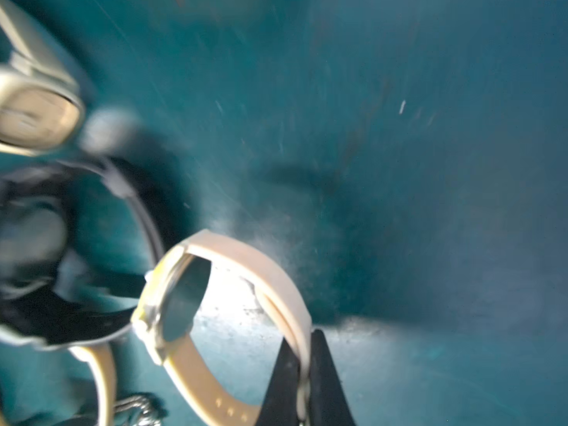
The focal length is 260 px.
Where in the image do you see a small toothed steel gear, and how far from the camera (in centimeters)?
I can't tell, because I don't see any small toothed steel gear.
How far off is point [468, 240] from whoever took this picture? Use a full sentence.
Looking through the camera, point [468, 240] is about 11.8cm away.
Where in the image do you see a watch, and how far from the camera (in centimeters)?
[170, 304], 8.8cm
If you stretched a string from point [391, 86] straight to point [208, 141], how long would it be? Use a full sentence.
Measured point to point, point [391, 86] and point [208, 141] are 8.9cm apart.
